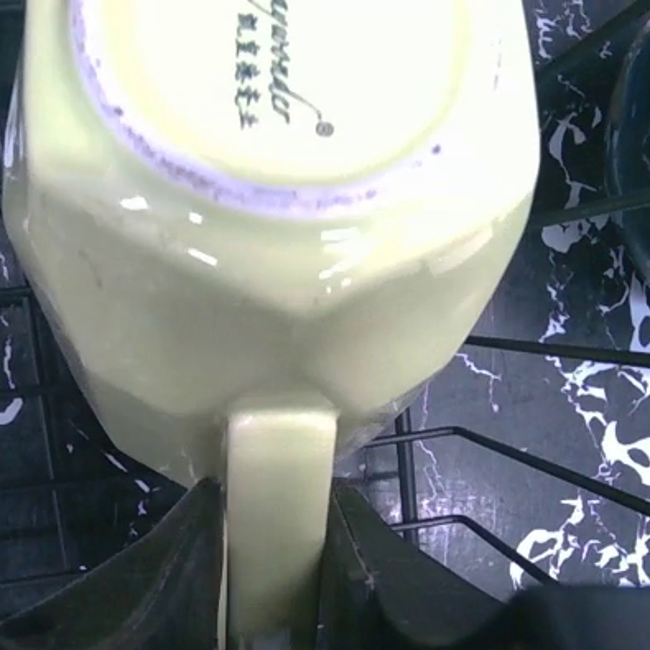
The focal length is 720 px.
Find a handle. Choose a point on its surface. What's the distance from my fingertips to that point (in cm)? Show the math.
Where the fingertips would meet: at (270, 494), depth ≈ 14.9 cm
Handle: at (280, 431), depth ≈ 10.9 cm
Forward = object depth - fingertip depth = 10.9 - 14.9 = -4.0 cm
Right of the fingertips ≈ 0.2 cm
Down from the fingertips ≈ -1.5 cm
Total distance = sqrt(forward^2 + right^2 + down^2) = sqrt((-4.0)^2 + 0.2^2 + (-1.5)^2) = 4.3 cm
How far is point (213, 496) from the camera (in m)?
0.127
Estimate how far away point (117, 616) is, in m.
0.077
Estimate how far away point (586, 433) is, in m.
0.238
